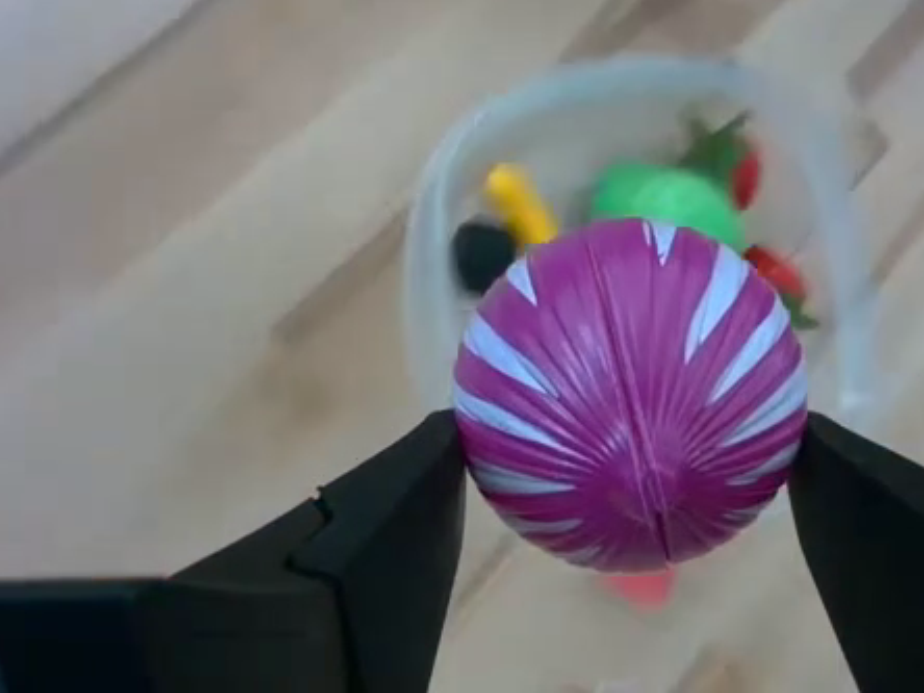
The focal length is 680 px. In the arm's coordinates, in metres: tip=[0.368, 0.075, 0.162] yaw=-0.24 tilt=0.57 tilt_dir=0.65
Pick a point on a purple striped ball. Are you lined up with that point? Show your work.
Purple striped ball: pixel (633, 379)
Going straight down, the gripper lands at: (626, 442)
Error right in the picture ~ -0.007 m
Error up in the picture ~ 0.011 m
Picture right, in the arm's axes = (cos(yaw), sin(yaw)) = (cos(-0.24), sin(-0.24)) = (0.971, -0.238)
Picture up, in the arm's axes = (-sin(yaw), cos(yaw)) = (0.238, 0.971)
Move = error right * picture right + error up * picture up = -0.007 * (0.971, -0.238) + 0.011 * (0.238, 0.971) = (-0.004, 0.012) m
New position = tip + move = (0.368, 0.075) + (-0.004, 0.012) = (0.364, 0.087) m
Length of the move = sqrt((-0.004)**2 + 0.012**2) = 0.013 m
Lined up (within 0.02 m)? 0.013 < 0.02, so yes
